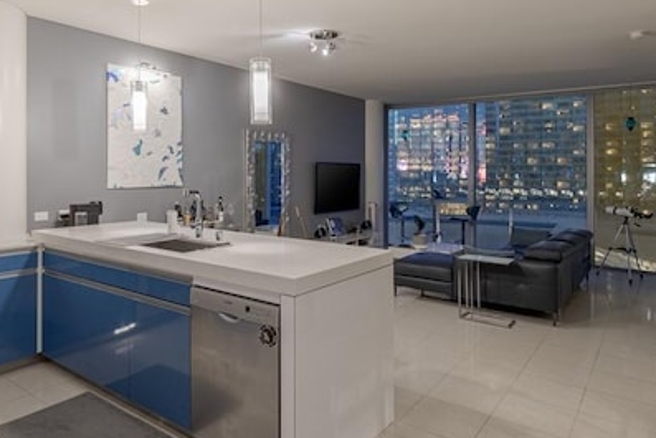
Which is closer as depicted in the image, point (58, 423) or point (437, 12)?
point (58, 423)

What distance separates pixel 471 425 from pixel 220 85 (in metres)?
3.98

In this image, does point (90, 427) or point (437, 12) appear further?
point (437, 12)

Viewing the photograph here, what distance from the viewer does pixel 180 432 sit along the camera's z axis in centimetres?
271

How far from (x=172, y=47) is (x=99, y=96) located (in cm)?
90

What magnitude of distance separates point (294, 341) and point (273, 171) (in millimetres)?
4207

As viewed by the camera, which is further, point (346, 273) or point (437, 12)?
point (437, 12)

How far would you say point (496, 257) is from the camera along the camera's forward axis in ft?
16.6

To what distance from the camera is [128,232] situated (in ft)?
11.3

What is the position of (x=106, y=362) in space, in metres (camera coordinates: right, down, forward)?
(-1.35, 0.87, 2.93)

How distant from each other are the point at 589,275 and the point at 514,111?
8.82ft

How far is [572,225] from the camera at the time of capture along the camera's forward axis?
7935 mm

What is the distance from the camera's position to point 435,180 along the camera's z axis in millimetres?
8747

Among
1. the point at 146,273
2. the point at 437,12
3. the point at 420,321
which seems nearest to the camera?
the point at 146,273

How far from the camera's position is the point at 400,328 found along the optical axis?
185 inches

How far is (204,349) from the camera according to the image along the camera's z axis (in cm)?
242

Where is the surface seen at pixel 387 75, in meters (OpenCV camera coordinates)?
(0.74, -1.85, 6.24)

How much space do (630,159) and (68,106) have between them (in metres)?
7.45

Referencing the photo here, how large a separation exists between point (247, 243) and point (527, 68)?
14.8 ft

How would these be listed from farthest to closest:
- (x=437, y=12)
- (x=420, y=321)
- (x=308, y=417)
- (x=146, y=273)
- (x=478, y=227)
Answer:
(x=478, y=227) > (x=420, y=321) > (x=437, y=12) > (x=146, y=273) > (x=308, y=417)

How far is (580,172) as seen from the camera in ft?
25.6

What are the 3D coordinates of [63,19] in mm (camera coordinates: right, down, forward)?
(-2117, -1598, 3572)

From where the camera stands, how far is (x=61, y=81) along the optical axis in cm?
372
